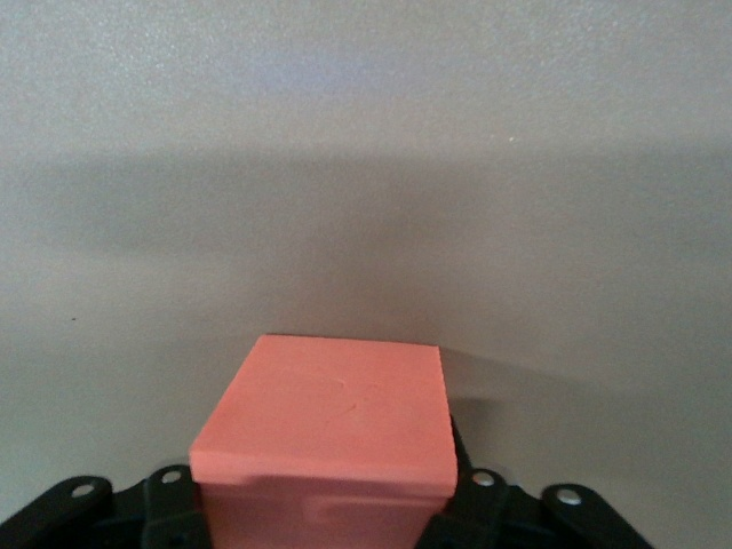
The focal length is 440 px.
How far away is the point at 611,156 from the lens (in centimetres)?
12.2

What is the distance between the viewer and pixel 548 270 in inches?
5.37

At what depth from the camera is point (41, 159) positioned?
0.142 metres

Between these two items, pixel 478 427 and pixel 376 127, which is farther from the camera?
pixel 478 427

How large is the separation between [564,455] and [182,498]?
0.130 meters

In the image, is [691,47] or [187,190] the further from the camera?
[187,190]

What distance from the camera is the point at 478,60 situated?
0.117 metres

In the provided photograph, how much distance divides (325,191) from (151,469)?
0.471ft

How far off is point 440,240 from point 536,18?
63 mm

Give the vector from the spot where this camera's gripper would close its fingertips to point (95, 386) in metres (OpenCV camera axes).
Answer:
(-0.098, -0.020, 0.010)

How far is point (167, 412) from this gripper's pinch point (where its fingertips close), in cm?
7.1

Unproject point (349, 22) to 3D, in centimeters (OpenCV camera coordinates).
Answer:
(-0.5, -6.9, 11.8)

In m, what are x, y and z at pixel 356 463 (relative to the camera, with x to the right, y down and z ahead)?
(-0.003, 0.043, 0.103)

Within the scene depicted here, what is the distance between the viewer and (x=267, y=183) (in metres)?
0.136

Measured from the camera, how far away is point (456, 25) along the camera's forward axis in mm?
115

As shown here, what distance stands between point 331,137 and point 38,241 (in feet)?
0.363

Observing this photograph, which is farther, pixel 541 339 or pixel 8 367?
pixel 8 367

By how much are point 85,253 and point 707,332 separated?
0.207m

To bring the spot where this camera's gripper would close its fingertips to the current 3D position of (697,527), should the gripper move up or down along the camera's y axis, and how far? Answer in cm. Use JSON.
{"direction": "down", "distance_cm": 3.1}

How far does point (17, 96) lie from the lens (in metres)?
0.135

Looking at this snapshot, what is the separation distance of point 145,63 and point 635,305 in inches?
6.46

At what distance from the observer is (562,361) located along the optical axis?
0.147 meters

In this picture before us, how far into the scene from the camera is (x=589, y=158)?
0.123m

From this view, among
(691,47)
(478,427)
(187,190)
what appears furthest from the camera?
(478,427)

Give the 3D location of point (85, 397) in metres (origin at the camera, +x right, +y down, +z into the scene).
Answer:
(-0.114, 0.047, 0.177)

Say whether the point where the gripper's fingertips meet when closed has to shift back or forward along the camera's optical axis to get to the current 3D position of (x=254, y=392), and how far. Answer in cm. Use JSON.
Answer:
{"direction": "back", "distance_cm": 4.0}

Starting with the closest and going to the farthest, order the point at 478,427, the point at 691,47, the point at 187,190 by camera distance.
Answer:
1. the point at 691,47
2. the point at 187,190
3. the point at 478,427
